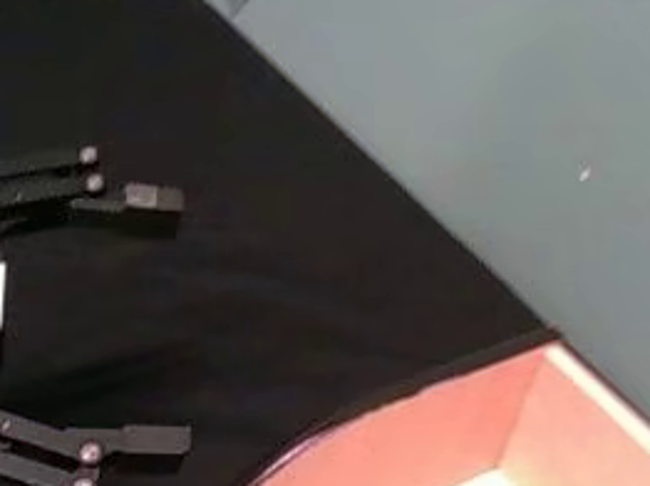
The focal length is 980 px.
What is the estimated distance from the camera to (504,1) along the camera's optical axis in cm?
51.4

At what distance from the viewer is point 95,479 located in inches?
9.80

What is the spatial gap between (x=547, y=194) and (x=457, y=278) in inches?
2.56

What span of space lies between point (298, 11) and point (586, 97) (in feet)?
0.839

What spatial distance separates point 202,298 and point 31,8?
0.332 m

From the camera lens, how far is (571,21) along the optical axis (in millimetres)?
480

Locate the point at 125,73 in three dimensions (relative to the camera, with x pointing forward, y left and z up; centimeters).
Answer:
(66.5, 13.3, 11.1)

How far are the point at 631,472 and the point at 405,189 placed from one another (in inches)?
14.09

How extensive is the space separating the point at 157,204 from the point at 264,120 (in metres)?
0.351

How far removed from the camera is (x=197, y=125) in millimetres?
624

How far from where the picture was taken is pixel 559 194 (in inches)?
19.97

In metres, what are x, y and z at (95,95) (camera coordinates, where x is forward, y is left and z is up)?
(0.634, 0.146, 0.092)

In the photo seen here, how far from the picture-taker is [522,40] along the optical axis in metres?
0.509

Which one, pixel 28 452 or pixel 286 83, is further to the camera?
pixel 286 83

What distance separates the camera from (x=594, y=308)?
501 mm

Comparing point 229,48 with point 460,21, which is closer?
point 460,21

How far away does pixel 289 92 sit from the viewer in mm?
675

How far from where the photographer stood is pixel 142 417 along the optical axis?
0.420m

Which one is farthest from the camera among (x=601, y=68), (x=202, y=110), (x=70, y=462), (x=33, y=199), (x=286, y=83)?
(x=286, y=83)

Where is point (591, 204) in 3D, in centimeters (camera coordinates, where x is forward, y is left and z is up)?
(49.0, -13.0, 1.8)

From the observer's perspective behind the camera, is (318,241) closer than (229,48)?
Yes

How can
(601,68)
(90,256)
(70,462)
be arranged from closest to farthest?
(70,462) < (601,68) < (90,256)

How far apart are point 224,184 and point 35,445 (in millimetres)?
339
